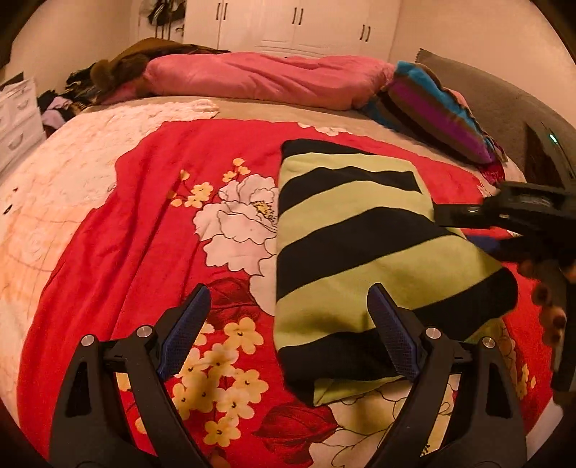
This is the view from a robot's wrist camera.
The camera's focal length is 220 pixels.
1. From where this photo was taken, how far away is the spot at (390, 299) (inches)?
3.8
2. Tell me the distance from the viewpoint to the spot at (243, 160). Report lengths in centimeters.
30.7
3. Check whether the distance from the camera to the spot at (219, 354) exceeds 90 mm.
Yes.
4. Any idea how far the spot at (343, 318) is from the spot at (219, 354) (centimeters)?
8.9
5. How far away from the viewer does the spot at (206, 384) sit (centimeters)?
11.5
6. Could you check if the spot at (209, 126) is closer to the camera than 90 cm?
Yes.
